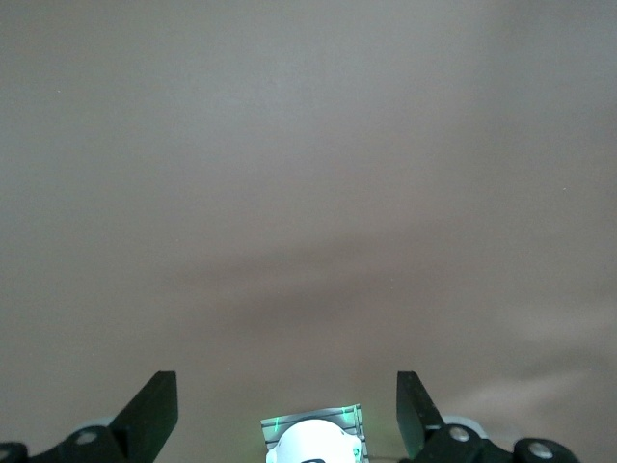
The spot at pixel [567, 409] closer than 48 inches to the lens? Yes
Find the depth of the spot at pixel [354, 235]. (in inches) About 25.5 inches from the camera.
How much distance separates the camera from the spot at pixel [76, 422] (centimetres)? Somewhere near 69.4 centimetres.
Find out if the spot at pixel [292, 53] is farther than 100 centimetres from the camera No
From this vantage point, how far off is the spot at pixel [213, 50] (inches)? It's 22.4 inches away.
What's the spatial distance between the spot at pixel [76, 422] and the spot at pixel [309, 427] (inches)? I get 17.2 inches.
